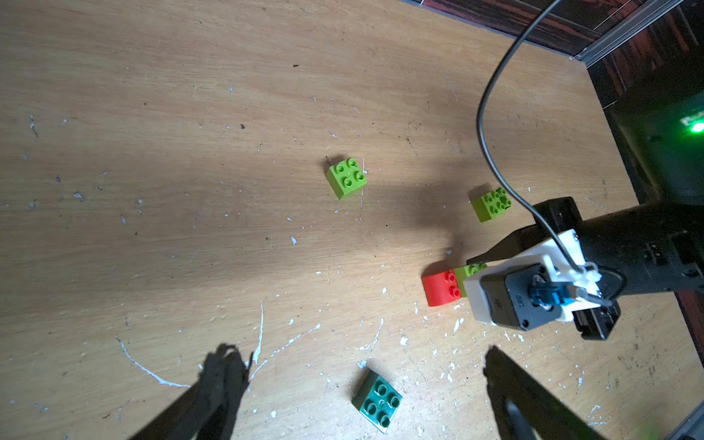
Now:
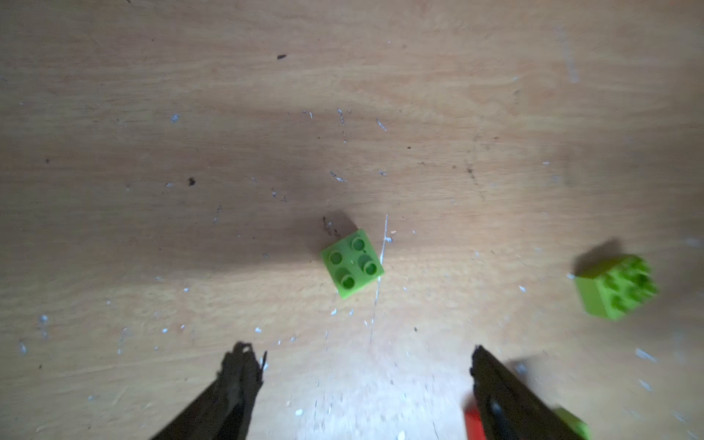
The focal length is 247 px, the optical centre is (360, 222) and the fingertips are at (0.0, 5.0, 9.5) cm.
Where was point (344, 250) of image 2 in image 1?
[344, 166]
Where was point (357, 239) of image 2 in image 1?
[350, 160]
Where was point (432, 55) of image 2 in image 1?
[380, 77]
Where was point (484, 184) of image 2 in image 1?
[416, 148]
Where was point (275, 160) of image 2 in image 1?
[294, 121]
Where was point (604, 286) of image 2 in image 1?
[486, 202]
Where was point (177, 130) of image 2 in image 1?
[232, 96]
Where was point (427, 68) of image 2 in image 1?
[378, 83]
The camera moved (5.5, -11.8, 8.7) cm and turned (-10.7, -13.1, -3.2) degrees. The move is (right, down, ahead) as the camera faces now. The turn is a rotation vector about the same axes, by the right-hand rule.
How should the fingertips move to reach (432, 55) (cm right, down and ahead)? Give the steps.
In image 1: (380, 77)
Lens distortion: small, but non-square pixels can throw off triangulation
Estimated depth: about 19.7 cm
Right of the camera: about 5.7 cm
Down from the camera: about -12.5 cm
From the fingertips = (right, down, depth) - fingertips = (5.7, -12.5, 19.7) - (0.0, 5.0, 9.5) = (5.7, -17.5, 10.2) cm
Between the fingers? no
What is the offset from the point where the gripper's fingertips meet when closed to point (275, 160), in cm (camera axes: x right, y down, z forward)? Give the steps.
In image 1: (294, 121)
Lens distortion: small, but non-square pixels can throw off triangulation
Estimated depth: about 17.2 cm
Right of the camera: about -5.9 cm
Down from the camera: about -4.1 cm
From the fingertips = (right, down, depth) - fingertips = (-5.9, -4.1, 17.2) - (0.0, 5.0, 9.5) = (-5.9, -9.1, 7.7) cm
Between the fingers? no
